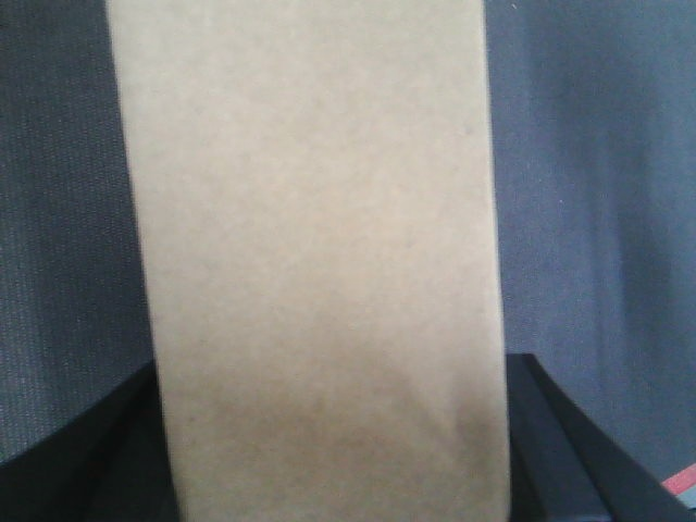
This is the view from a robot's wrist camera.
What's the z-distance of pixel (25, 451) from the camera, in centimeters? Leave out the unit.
7.0
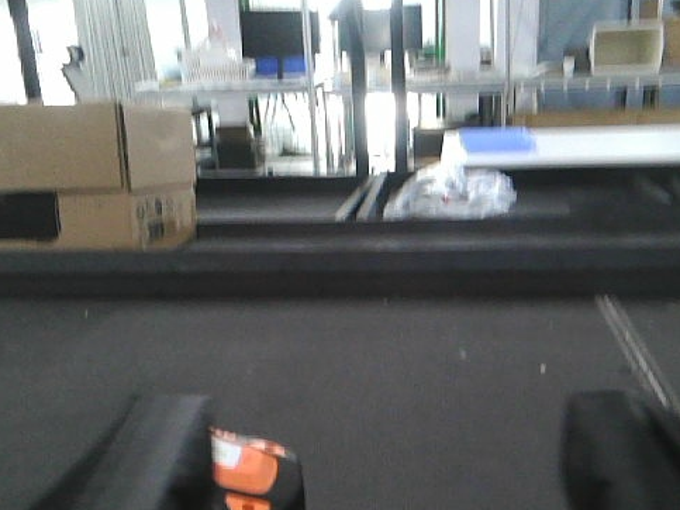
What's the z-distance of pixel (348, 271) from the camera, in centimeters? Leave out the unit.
100.0
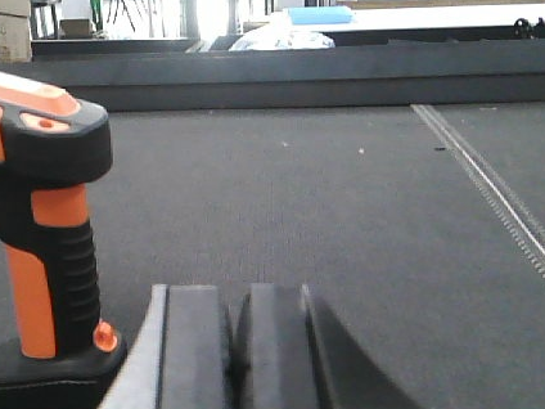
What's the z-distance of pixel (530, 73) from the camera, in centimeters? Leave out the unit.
90.7
